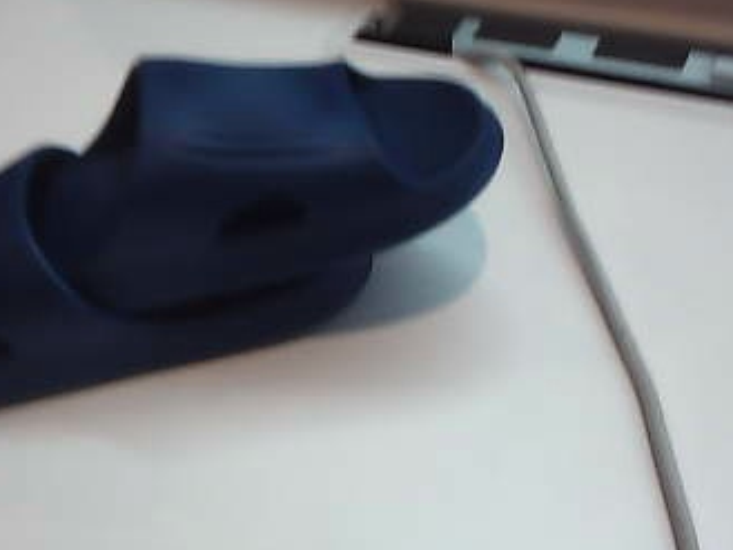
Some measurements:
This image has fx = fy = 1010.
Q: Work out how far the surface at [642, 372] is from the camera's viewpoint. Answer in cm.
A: 42.5
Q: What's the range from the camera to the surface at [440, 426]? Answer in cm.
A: 41.7
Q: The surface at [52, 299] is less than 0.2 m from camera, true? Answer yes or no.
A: no
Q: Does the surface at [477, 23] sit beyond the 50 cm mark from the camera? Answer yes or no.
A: yes
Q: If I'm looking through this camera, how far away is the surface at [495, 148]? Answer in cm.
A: 41.2
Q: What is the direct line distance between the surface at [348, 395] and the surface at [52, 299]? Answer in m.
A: 0.130
